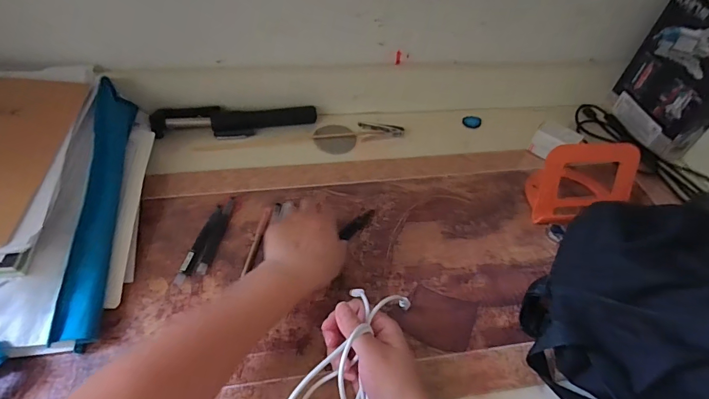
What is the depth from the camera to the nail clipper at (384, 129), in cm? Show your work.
Edge pixels: (358, 125), (404, 131)
Physical size across the view ≈ 7.6 cm
Size in the image = √((404 - 358)² + (131 - 125)²) = 46 px
Focal length ≈ 390 px
Distance from the camera = focal length · physical size / size in the image = 390 · 7.6 / 46 = 64.4 cm
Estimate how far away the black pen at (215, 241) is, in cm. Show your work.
Edge pixels: (233, 197), (200, 274)
Physical size across the view ≈ 10.6 cm
Size in the image = √((233 - 200)² + (274 - 197)²) = 84 px
Distance from the camera = focal length · physical size / size in the image = 390 · 10.6 / 84 = 49.2 cm
